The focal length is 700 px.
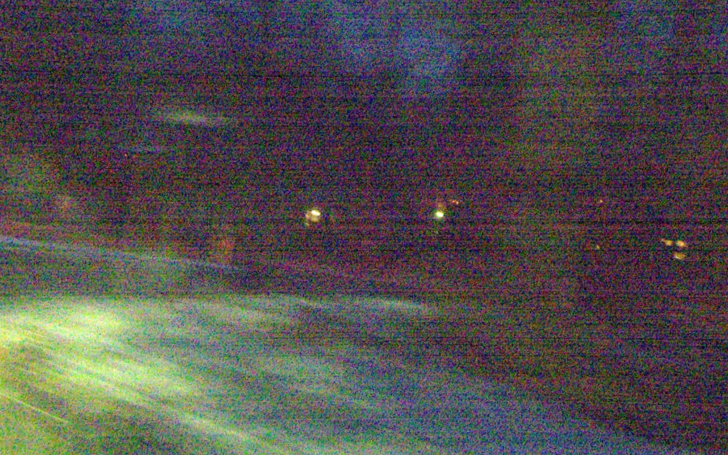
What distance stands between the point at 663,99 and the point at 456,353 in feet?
10.1

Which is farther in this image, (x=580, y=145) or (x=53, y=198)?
(x=53, y=198)

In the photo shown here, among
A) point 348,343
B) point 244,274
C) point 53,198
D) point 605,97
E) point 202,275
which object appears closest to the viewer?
point 605,97

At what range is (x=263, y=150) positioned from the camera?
3160 centimetres

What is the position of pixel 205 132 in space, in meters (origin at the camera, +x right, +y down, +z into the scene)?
(-1.64, -0.95, 7.47)

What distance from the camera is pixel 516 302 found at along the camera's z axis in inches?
256

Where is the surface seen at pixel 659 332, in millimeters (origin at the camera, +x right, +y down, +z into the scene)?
(4549, 1559, 10379)

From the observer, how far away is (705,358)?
9.15 metres

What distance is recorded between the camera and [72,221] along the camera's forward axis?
26.6 m

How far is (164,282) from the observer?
1514 cm

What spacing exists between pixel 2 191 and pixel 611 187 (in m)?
25.3

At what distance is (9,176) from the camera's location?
30.5 meters

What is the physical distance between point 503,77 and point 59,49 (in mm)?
26419

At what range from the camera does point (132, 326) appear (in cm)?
690

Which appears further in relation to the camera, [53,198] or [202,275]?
[53,198]

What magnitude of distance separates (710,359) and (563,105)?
15.9 ft

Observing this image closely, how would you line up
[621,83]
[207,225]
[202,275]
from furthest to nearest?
[202,275], [207,225], [621,83]

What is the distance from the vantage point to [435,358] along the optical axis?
22.4ft

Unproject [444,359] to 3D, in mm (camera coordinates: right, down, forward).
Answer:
(780, 1211, 6610)

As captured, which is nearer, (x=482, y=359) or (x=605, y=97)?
(x=605, y=97)

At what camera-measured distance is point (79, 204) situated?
87.6 feet

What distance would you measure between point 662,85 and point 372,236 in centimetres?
2308

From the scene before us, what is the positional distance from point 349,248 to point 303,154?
5.64 meters
